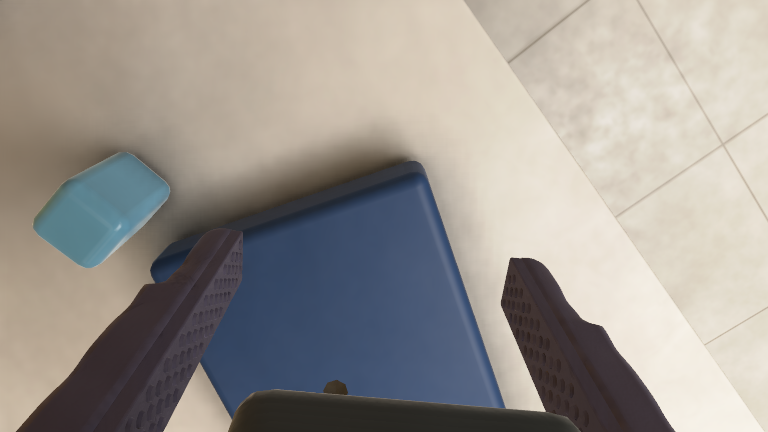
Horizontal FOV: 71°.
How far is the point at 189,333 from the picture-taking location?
11.6 centimetres

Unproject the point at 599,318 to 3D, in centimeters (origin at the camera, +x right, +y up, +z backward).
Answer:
(18.9, -9.0, -47.5)

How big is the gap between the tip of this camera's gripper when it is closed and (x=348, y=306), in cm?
25.1

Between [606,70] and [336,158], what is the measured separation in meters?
1.076

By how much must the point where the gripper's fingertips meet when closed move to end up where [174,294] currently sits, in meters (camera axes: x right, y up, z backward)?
(-0.044, -0.001, 0.046)

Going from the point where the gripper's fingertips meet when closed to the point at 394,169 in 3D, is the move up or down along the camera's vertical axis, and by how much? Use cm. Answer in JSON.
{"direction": "up", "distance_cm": 5.1}

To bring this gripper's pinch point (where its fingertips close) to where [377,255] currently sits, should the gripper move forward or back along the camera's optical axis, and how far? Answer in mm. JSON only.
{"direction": "forward", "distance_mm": 229}

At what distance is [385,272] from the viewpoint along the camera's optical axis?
0.402 metres

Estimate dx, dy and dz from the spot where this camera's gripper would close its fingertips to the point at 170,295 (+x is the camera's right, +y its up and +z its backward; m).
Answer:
(-0.045, -0.002, 0.046)

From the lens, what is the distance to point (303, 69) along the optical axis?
15.73 inches

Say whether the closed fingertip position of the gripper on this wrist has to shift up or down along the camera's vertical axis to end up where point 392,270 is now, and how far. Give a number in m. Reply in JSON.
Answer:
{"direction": "down", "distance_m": 0.024}

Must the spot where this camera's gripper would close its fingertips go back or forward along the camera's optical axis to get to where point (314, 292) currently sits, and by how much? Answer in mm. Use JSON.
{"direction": "forward", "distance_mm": 239}

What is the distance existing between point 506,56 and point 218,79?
3.290 feet

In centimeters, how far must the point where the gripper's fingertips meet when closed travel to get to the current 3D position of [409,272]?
23.7

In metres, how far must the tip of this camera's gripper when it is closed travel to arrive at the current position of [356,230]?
0.223

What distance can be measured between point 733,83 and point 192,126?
1348mm

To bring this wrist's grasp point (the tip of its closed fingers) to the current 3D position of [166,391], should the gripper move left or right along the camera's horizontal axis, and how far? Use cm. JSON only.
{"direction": "left", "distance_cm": 4.0}

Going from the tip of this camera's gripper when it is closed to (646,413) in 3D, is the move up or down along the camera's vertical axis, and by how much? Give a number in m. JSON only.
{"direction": "down", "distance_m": 0.021}

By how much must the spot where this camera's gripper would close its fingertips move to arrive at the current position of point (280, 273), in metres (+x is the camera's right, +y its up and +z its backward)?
(-0.074, -0.026, -0.234)

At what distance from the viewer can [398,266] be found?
40.0 centimetres
